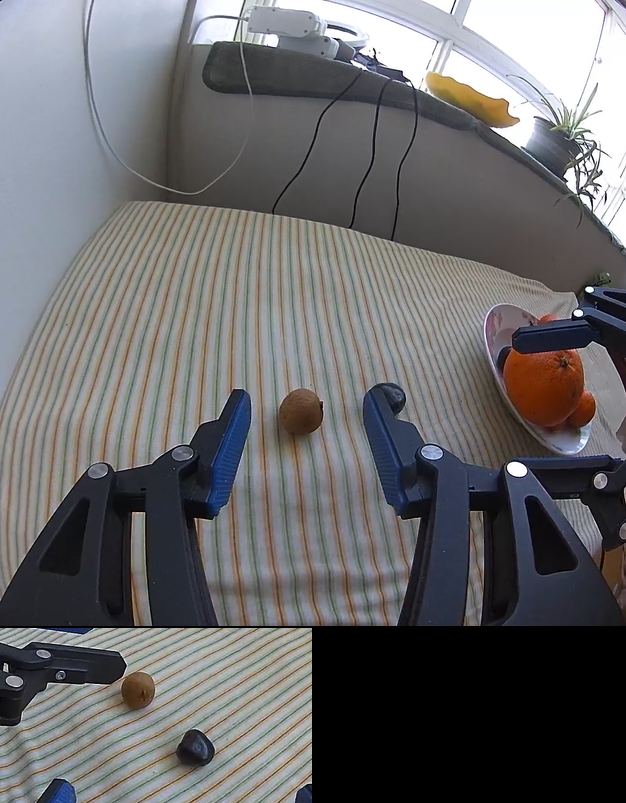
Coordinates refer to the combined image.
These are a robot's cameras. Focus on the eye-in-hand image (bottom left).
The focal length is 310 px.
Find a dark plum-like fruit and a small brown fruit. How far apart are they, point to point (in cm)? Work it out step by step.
Dark plum-like fruit: at (195, 748), depth ≈ 19.9 cm
Small brown fruit: at (138, 690), depth ≈ 21.7 cm
Gap across the image ≈ 5.5 cm
Depth gap = 21.7 − 19.9 = 1.8 cm
Straight-line distance = √(gap across the image² + depth gap²) = √(5.5² + 1.8²) = 5.8 cm
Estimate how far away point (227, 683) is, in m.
0.24
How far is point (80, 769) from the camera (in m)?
0.20
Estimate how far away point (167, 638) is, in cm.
26.8
